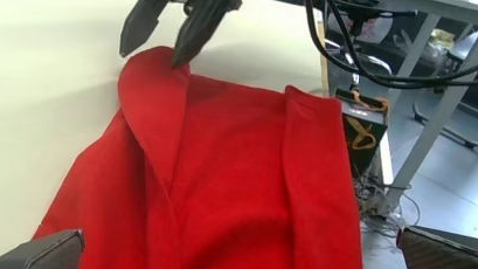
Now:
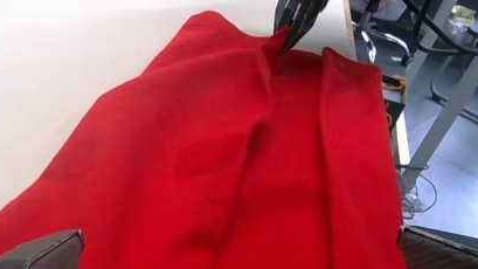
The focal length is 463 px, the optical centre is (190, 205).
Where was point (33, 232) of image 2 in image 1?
out of view
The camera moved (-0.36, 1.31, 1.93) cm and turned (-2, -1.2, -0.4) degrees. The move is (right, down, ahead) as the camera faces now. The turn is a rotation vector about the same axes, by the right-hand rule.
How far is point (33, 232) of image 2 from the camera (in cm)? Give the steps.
Match in image 1: out of view, so can't triangulate
Depth ≈ 17.7 cm
